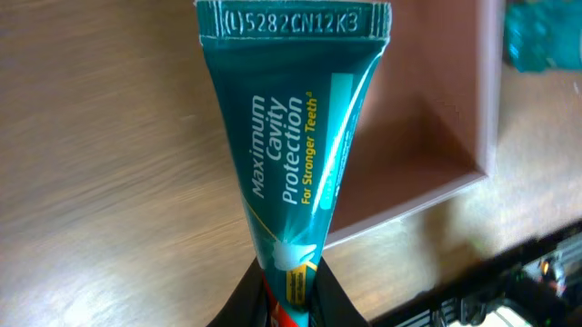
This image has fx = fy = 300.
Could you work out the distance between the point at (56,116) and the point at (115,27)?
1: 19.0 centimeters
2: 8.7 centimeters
2
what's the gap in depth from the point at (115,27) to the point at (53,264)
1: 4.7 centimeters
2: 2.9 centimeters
1
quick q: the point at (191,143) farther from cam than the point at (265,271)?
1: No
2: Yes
2
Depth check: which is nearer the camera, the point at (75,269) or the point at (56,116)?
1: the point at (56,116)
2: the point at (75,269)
1
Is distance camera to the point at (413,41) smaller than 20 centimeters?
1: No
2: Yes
1
